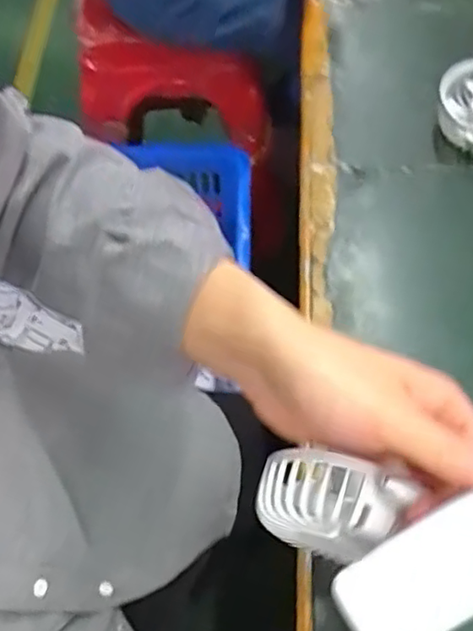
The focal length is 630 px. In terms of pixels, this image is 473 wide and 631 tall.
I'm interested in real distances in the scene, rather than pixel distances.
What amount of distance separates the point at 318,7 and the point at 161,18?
381 millimetres

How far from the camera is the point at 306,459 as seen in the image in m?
0.314

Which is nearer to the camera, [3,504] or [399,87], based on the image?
[3,504]

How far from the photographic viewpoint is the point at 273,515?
12.77 inches

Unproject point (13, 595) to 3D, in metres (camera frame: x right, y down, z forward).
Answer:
(-0.149, 0.188, 0.411)

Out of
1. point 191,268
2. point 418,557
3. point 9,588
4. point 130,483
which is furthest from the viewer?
point 130,483

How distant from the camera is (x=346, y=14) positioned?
693mm

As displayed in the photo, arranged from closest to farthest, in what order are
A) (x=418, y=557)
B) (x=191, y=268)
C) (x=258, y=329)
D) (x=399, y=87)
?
1. (x=418, y=557)
2. (x=258, y=329)
3. (x=191, y=268)
4. (x=399, y=87)

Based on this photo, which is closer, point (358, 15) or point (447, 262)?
point (447, 262)

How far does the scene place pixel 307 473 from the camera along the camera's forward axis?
0.315 meters

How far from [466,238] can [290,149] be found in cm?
63.8

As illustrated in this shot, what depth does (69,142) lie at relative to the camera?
1.314 feet

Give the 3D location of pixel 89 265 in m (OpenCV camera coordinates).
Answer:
(-0.081, -0.026, 0.359)

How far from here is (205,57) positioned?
3.283ft

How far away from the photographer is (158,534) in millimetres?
519

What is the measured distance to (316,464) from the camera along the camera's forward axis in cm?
31.2

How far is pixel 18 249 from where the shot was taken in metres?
0.391

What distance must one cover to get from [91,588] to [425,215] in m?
0.428

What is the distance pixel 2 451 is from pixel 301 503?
216 mm

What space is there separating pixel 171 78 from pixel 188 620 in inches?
32.16

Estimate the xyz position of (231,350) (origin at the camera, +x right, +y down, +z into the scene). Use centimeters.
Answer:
(-0.3, 1.9, 32.1)

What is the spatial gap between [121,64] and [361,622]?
99.1 cm

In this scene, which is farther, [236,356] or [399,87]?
[399,87]
